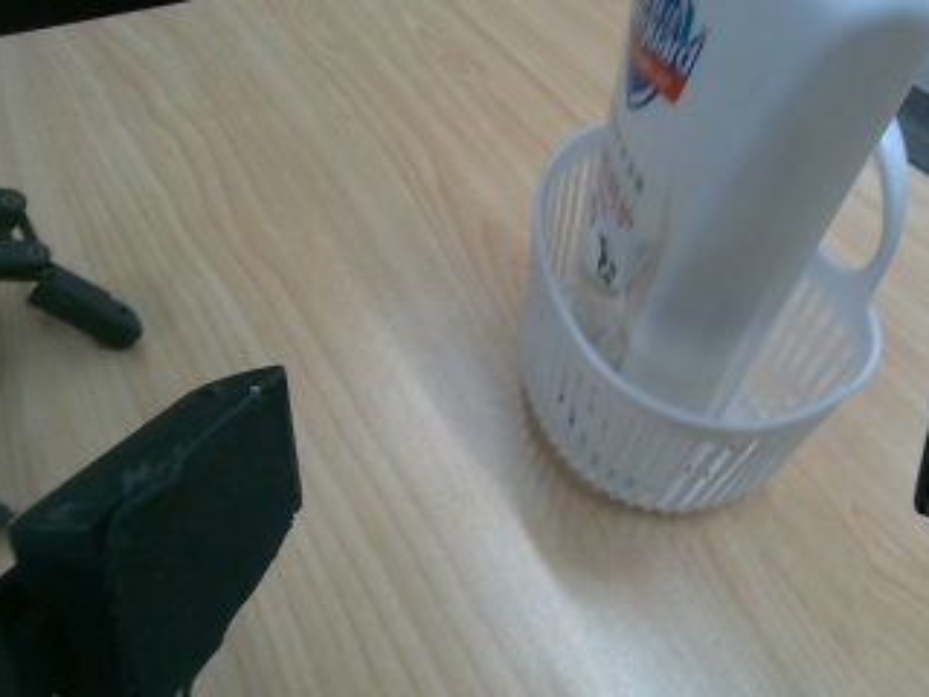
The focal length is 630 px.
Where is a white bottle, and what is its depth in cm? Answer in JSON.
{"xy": [762, 82], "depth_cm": 11.9}
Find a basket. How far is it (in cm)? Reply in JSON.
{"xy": [672, 460], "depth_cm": 19.7}
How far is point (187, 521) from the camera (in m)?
0.063
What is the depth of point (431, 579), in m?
0.228
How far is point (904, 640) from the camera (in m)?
0.229
